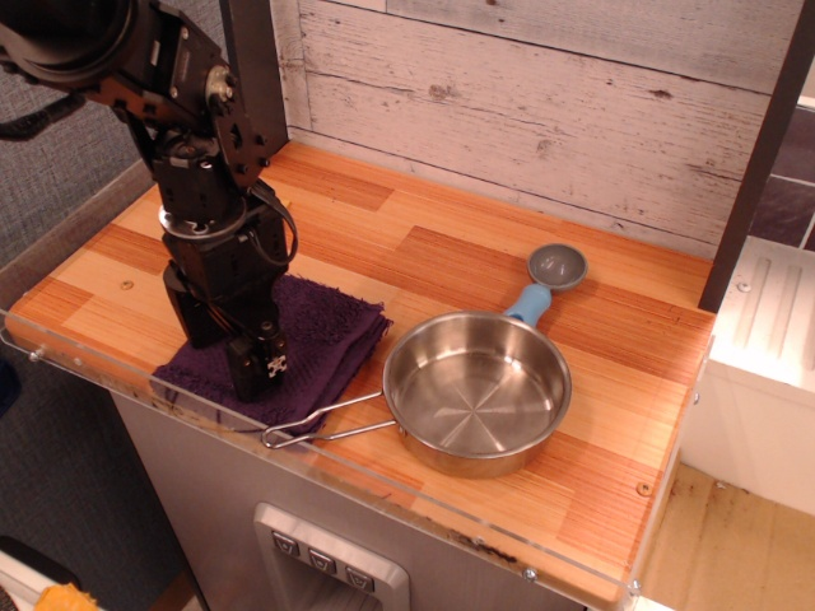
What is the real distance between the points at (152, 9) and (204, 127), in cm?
5.3
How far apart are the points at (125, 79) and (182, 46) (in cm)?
2.9
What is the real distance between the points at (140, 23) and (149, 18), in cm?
3.0
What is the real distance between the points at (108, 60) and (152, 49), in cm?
3.6
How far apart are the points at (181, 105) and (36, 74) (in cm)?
5.1
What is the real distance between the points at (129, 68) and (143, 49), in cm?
1.0
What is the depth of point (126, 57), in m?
0.264
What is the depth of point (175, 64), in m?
0.287
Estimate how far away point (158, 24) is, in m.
0.279
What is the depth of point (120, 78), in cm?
26.5
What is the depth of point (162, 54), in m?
0.288
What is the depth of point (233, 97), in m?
0.321
